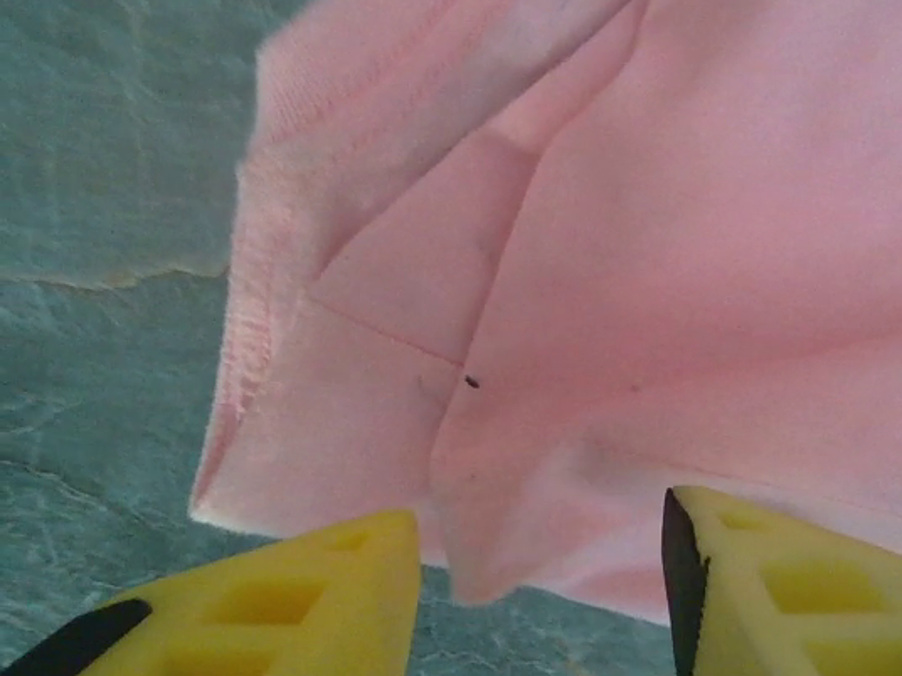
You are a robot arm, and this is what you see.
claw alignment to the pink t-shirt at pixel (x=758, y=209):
Right: 4.1 cm and up: 3.0 cm.
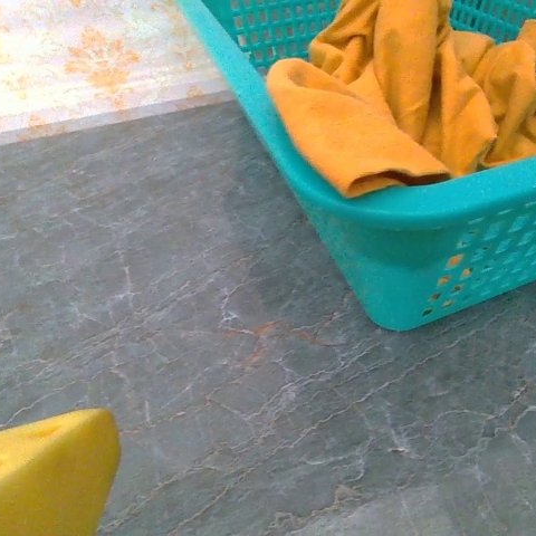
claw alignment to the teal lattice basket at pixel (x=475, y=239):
Right: 4.6 cm and up: 1.7 cm.
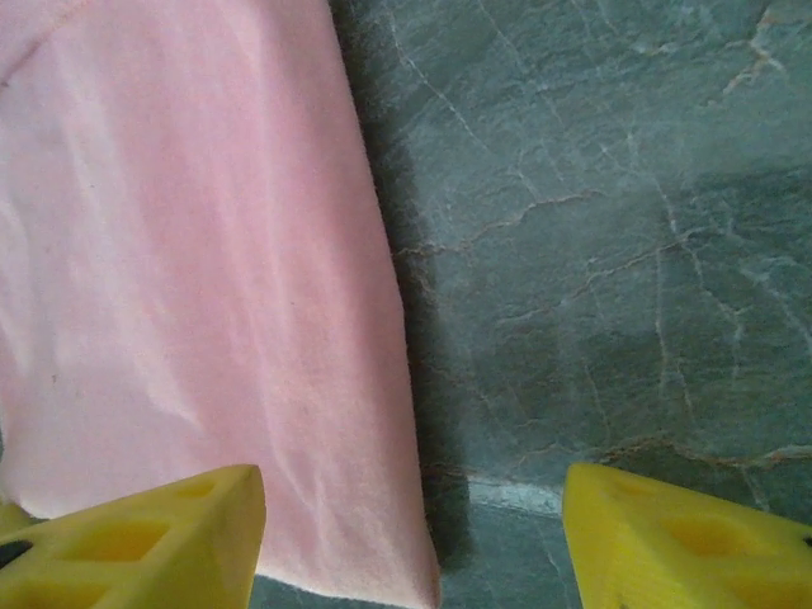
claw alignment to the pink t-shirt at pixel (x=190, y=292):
Left: 6.8 cm and up: 0.8 cm.
